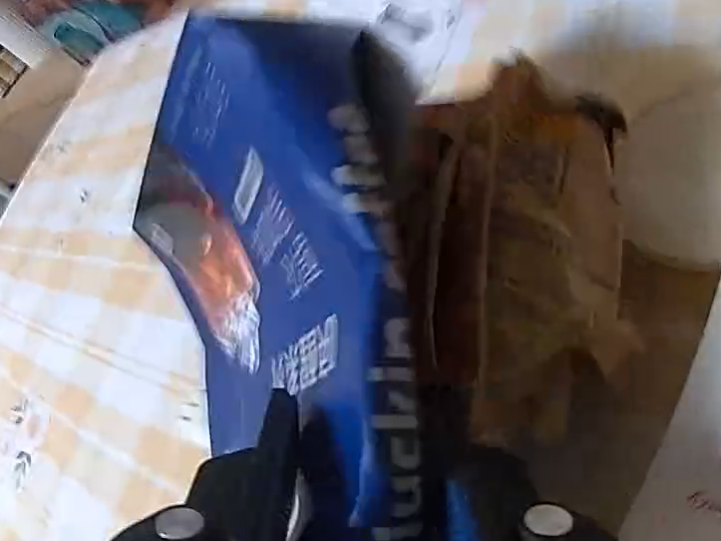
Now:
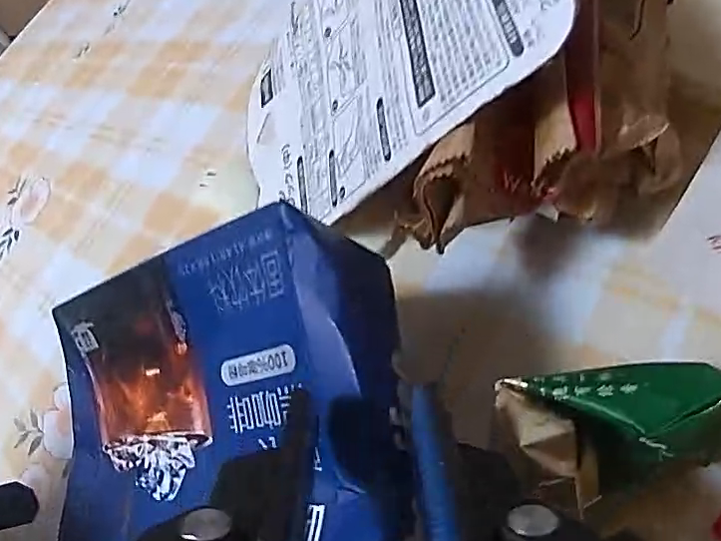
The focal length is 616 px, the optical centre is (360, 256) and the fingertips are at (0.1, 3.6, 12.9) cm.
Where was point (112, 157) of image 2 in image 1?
[98, 378]
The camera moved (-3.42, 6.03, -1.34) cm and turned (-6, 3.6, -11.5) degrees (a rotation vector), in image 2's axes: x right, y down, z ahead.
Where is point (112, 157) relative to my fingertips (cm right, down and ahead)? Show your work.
Match in image 1: (98, 378)
Lens distortion: too large to triangulate
Depth by eye ~ 33.3 cm
Right of the camera ~ -14.4 cm
Down from the camera ~ -5.8 cm
Offset = (right, down, depth) - fingertips = (-14.4, -5.8, 33.3) - (0.1, 3.6, 12.9) = (-14.5, -9.4, 20.4) cm
Would the fingertips close on that exact spot? no
